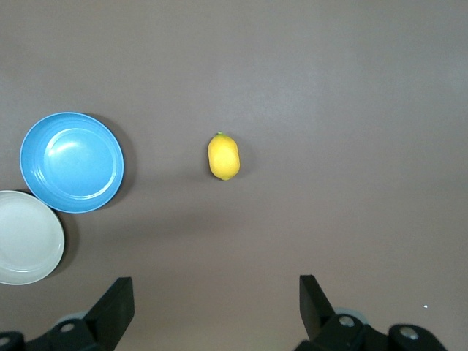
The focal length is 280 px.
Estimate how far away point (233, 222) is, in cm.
59.6
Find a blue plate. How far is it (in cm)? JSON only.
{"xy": [72, 162], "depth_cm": 55.7}
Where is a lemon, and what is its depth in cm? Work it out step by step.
Pixel: (224, 156)
Endpoints: (220, 131), (226, 180)
Size in the image = √((226 - 220)² + (180 - 131)²) = 49 px
True size ≈ 9.4 cm
Depth = focal length × true size / size in the image = 280 × 9.4 / 49 = 53.7 cm
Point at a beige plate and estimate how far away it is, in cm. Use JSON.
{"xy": [25, 238], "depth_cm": 57.4}
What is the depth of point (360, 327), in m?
0.101
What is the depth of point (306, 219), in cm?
60.0
